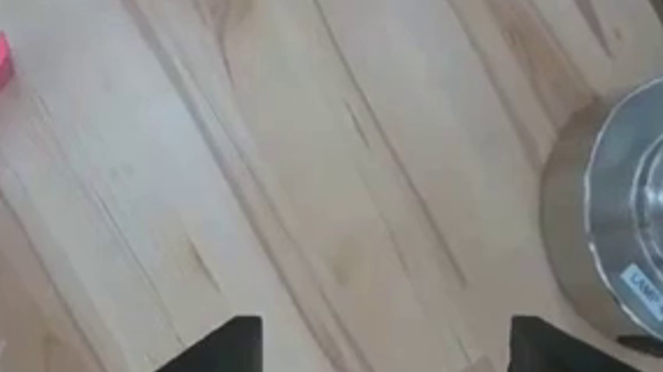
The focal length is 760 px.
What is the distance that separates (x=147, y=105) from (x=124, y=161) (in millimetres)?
25

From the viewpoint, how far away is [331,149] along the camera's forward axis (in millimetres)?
323

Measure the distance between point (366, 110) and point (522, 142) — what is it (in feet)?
0.256

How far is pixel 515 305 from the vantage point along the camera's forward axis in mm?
340

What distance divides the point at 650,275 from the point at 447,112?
11.2 cm

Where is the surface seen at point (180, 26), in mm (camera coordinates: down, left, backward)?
(-65, 62, -310)

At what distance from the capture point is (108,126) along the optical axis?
295 mm

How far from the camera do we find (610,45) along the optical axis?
1.243 feet

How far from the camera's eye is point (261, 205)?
30.9 centimetres

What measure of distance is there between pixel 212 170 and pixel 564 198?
0.506 feet

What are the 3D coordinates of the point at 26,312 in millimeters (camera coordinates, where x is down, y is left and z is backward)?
(47, 113, -275)

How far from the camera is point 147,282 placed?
29.0 cm

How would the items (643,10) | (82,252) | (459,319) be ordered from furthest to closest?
(643,10), (459,319), (82,252)

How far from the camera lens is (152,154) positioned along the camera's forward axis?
0.298m

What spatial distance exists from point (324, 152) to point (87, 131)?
97mm

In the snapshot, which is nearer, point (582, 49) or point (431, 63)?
point (431, 63)

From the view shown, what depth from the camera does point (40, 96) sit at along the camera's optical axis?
0.945 feet

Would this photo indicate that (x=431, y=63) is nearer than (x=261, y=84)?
No

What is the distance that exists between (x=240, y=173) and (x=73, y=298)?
8.2cm

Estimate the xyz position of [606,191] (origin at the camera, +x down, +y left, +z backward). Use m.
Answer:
(0.003, -0.117, -0.324)

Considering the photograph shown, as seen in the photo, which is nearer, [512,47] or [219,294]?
[219,294]

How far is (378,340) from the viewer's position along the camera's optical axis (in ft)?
1.038

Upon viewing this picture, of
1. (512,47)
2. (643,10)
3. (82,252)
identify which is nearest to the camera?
(82,252)
